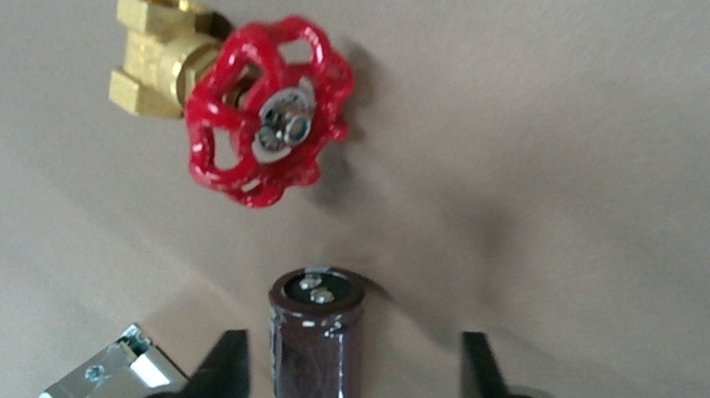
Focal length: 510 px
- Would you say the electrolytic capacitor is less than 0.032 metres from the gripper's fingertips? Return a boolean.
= true
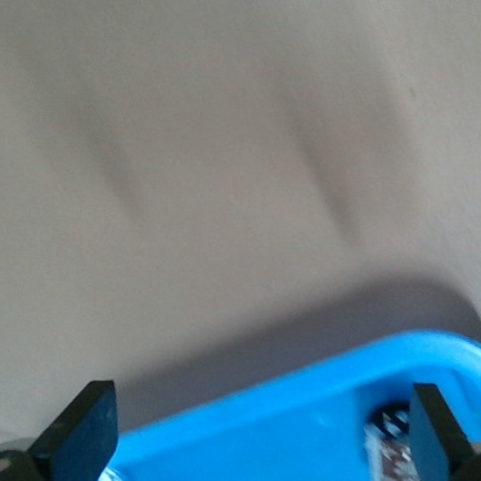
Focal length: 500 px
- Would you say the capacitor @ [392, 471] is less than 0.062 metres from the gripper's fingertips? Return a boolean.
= false
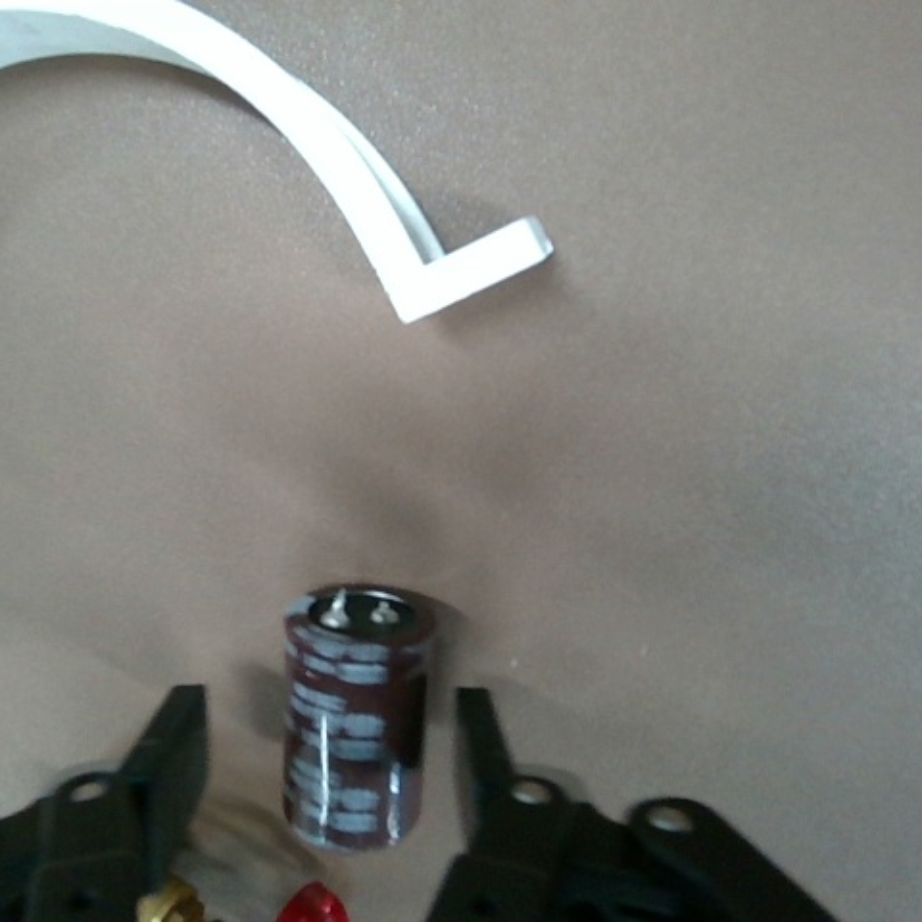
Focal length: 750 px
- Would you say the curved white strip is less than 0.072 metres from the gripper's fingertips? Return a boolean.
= false
